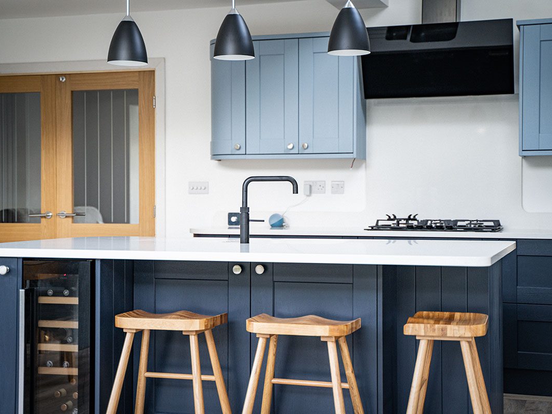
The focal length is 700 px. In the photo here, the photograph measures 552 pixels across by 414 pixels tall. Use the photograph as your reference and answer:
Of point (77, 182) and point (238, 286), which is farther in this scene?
point (77, 182)

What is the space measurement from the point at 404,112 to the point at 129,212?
2.08 meters

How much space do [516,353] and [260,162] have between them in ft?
6.72

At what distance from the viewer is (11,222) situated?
17.2 feet

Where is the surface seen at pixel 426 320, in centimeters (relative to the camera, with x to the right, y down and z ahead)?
(53, 40, 247)

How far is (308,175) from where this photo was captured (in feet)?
15.6

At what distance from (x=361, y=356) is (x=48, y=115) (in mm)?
3510

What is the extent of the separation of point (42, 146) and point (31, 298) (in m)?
2.80

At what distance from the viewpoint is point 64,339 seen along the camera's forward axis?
2618 millimetres

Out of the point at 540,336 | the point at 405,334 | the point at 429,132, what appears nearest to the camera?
the point at 405,334

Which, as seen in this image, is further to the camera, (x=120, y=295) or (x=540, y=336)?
(x=540, y=336)

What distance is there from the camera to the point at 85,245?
9.19ft

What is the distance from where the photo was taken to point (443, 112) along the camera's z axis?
453cm

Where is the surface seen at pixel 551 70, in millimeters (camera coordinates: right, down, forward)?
(1559, -774, 3995)

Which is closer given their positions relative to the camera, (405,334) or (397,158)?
(405,334)

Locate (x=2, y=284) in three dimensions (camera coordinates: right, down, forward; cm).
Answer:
(-103, 29, 263)

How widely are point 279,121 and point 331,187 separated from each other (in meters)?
0.60

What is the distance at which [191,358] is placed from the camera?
2705 mm

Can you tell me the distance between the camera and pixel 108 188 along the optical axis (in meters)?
5.13

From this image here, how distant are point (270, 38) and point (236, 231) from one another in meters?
1.25

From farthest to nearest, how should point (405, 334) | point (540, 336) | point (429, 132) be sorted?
point (429, 132)
point (540, 336)
point (405, 334)

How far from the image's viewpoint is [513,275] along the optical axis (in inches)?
152

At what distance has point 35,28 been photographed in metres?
5.15
